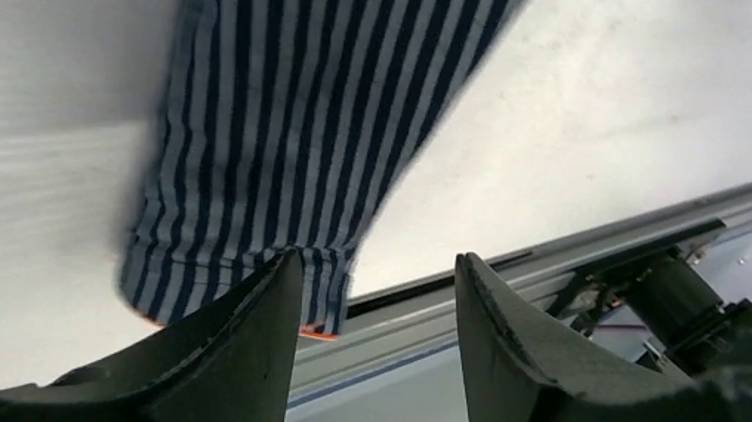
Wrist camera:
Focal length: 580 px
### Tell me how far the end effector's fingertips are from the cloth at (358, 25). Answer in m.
Roughly 0.059 m.

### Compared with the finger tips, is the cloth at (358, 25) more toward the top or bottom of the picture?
Top.

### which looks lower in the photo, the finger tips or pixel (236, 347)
Pixel (236, 347).

